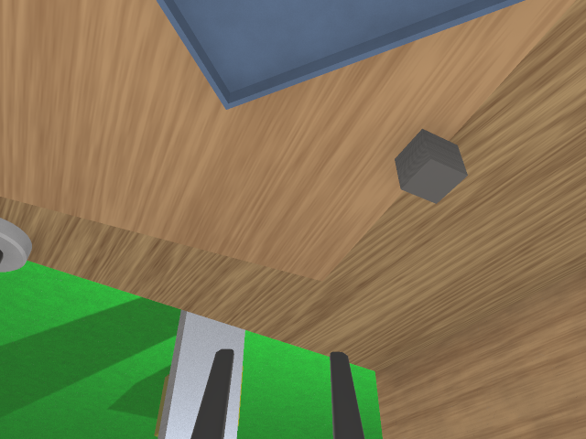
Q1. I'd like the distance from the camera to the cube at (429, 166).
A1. 416 mm

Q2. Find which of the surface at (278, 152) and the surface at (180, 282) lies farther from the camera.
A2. The surface at (180, 282)

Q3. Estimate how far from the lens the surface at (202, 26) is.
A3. 362 mm

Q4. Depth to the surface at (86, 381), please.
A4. 2615 mm

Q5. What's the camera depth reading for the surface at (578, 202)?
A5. 513 mm

